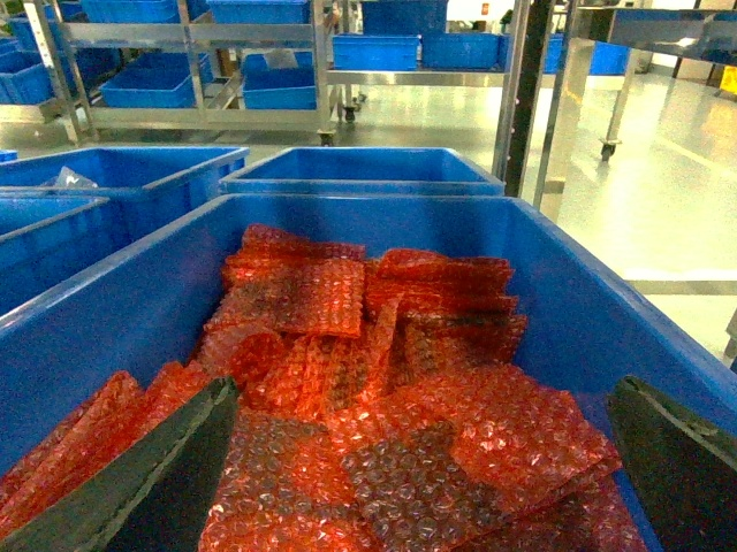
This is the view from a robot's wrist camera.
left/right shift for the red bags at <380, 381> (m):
left by 0.008
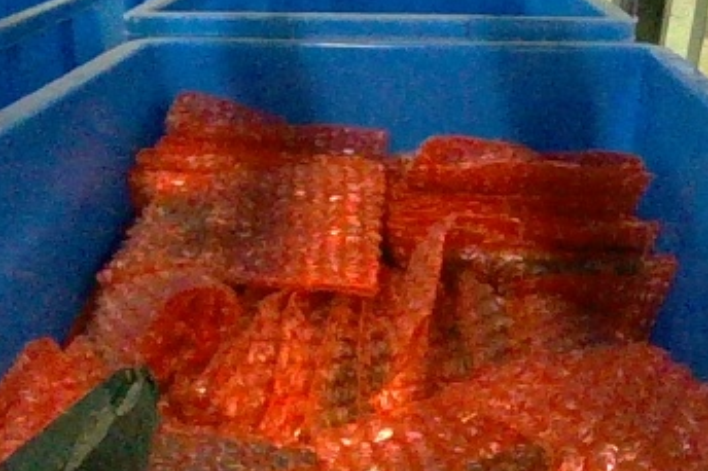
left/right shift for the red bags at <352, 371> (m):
left by 0.033
